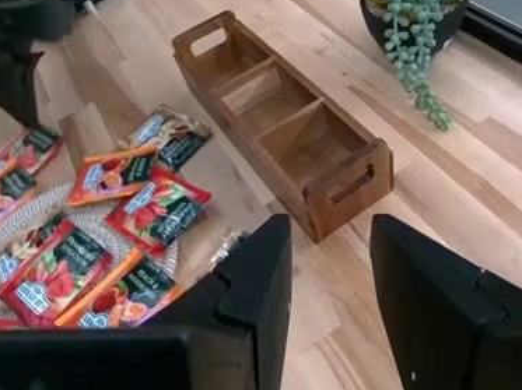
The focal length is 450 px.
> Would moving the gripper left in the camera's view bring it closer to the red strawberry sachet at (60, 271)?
yes
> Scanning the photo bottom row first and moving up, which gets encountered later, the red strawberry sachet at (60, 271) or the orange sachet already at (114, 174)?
the orange sachet already
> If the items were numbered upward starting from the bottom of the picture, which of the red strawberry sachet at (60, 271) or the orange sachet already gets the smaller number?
the red strawberry sachet
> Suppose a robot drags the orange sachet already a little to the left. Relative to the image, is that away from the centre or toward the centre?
away from the centre
